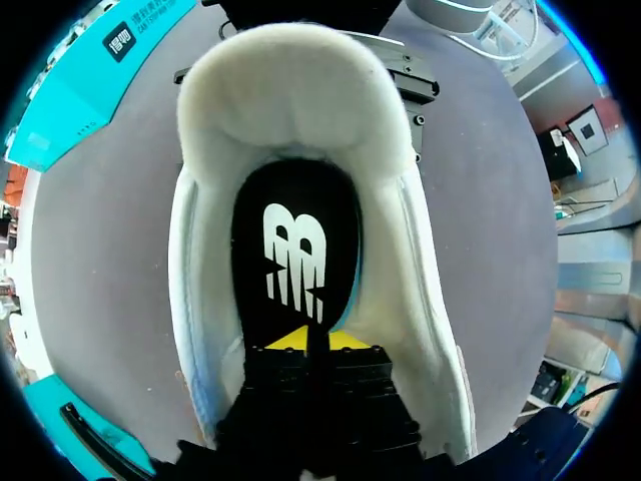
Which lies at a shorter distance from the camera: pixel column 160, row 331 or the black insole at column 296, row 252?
the black insole at column 296, row 252
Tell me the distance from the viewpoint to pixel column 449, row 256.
14.8 centimeters
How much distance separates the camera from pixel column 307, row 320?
10.6 centimeters
